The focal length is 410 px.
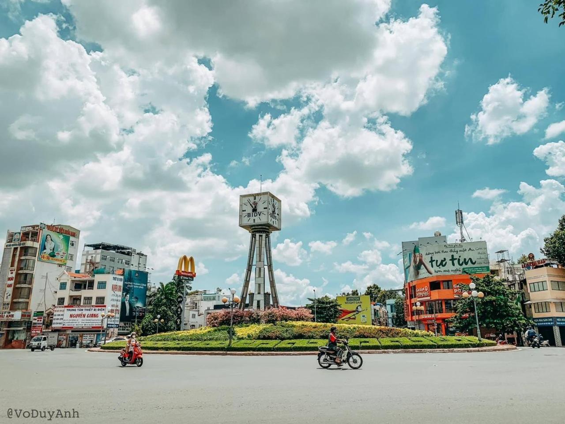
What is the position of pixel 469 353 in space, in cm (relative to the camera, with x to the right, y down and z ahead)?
(956, 726, 2105)

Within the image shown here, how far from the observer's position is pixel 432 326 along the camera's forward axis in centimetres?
6019

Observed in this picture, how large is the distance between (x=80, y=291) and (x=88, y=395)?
61107 mm

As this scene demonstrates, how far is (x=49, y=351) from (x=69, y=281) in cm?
2695

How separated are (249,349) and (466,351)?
11932 millimetres

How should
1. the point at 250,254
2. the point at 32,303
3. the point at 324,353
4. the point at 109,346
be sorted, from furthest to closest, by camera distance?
the point at 32,303 → the point at 250,254 → the point at 109,346 → the point at 324,353

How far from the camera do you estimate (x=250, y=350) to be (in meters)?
23.7

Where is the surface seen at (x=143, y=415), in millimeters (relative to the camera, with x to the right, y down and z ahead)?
(-2239, 3268, 6617)

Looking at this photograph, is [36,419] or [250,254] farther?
[250,254]

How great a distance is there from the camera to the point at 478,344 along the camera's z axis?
2388cm

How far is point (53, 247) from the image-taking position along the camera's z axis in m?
66.8

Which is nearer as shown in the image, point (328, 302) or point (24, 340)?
point (24, 340)

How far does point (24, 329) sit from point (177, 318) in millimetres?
22024

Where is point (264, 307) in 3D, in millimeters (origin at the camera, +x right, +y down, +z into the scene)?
(-2119, 11326, 48781)

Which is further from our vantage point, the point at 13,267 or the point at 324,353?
the point at 13,267

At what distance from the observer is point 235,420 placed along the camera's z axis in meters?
6.21

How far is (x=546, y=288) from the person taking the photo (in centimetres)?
4509

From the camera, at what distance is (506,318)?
36875mm

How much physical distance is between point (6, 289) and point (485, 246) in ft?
231

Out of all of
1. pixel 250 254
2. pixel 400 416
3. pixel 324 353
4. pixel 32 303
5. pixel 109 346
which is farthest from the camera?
pixel 32 303

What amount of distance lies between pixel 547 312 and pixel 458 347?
2933 centimetres

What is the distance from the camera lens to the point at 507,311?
122 feet

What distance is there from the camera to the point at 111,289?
62.4 meters
